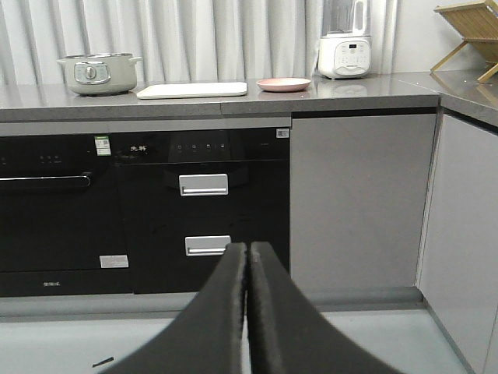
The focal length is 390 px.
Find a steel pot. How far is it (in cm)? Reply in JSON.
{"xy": [104, 73], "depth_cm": 134.4}
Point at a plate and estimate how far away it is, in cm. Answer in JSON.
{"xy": [274, 85], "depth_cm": 132.7}
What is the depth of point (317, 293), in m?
1.47
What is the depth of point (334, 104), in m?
1.20
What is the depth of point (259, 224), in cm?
136.4
